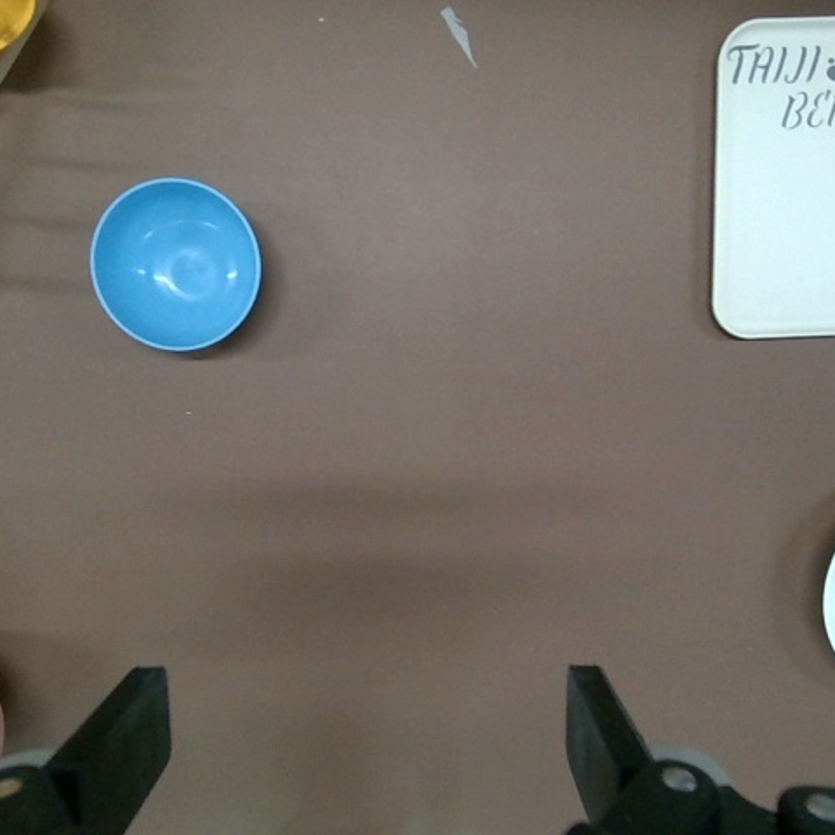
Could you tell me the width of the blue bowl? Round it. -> around 13 centimetres
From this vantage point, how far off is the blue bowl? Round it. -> around 56 centimetres
